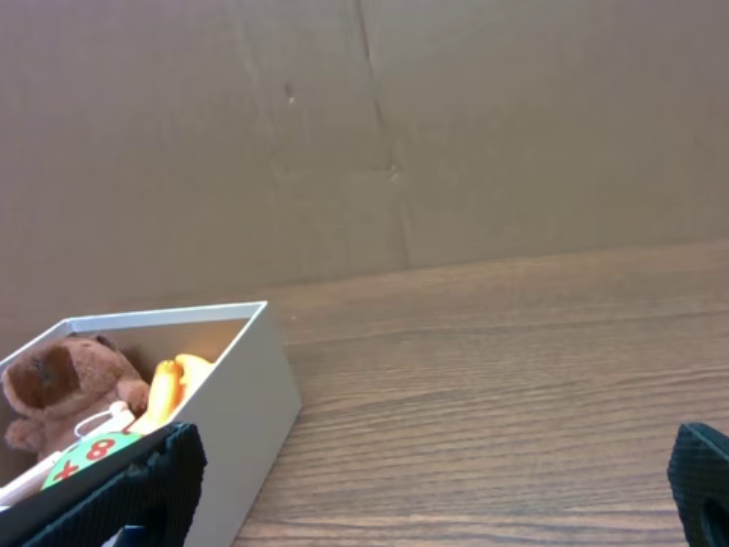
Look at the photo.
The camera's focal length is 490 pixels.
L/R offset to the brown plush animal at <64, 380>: left: 25.6 centimeters
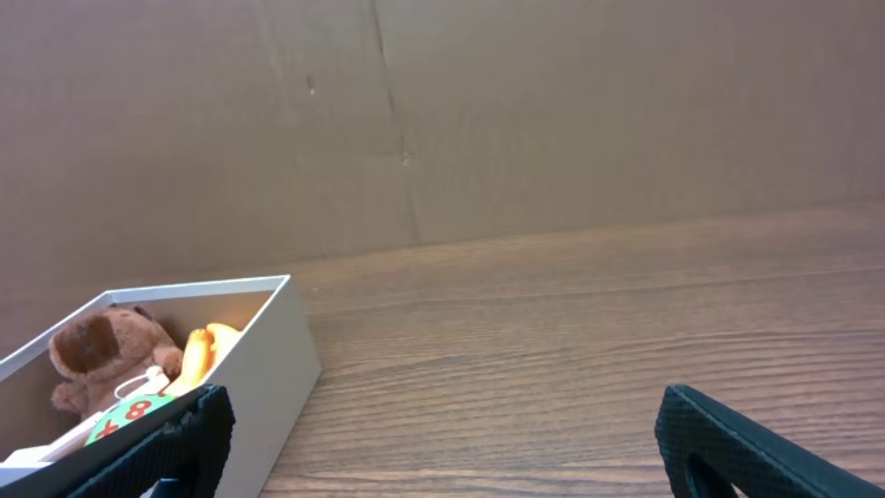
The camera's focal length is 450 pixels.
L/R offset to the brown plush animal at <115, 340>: left: 25.2 centimeters
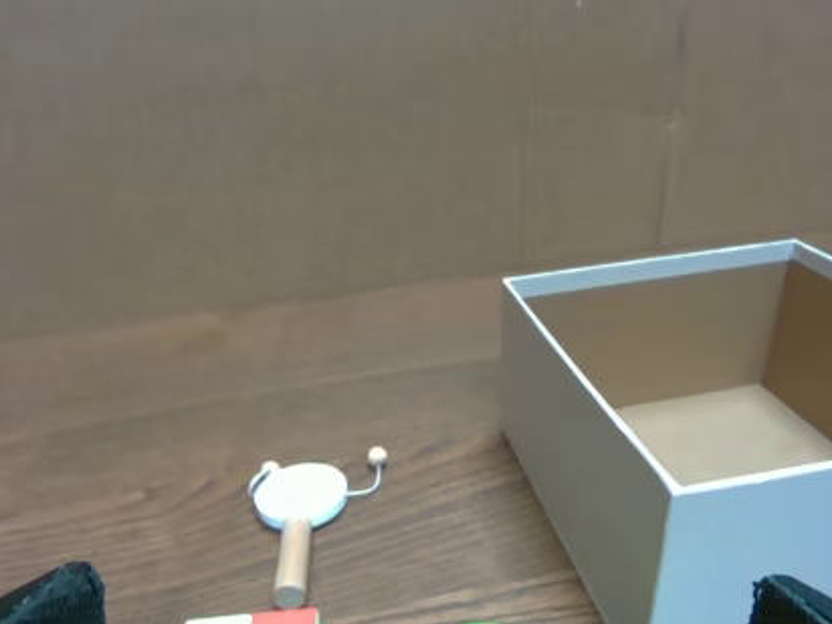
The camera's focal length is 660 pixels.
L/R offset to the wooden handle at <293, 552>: left: 6.7 centimeters
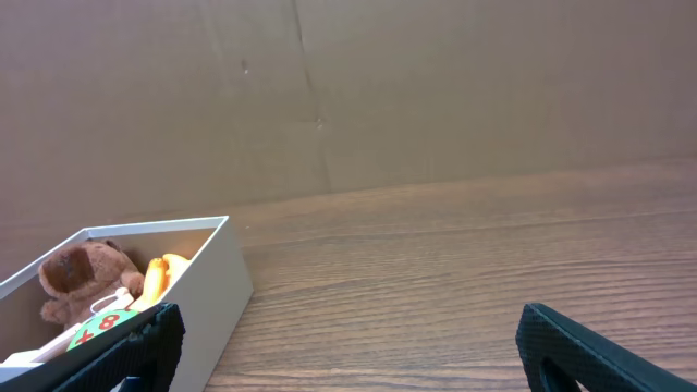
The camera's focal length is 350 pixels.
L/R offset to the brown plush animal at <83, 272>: left: 25.6 centimeters
